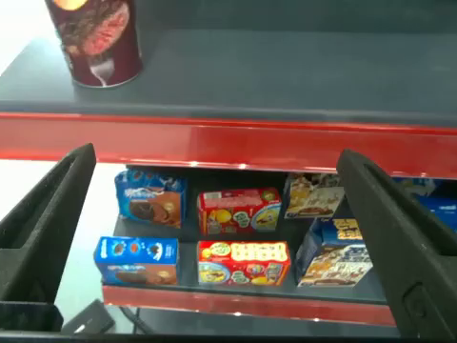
* **camera-to-cracker box at x=234, y=262 distance (inches):** 19.6
* **the maroon can at x=94, y=23–the cracker box at x=234, y=262 distance (inches):** 15.6
* **the cracker box at x=234, y=262 length estimate (inches):** 5.8
